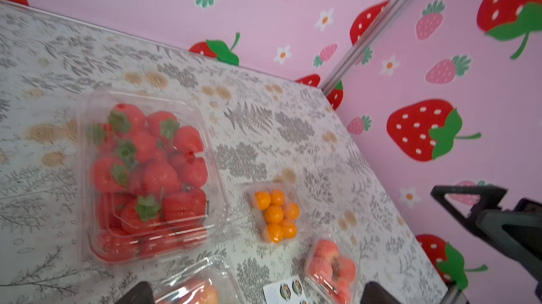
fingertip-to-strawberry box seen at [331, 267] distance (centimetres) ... 30.5
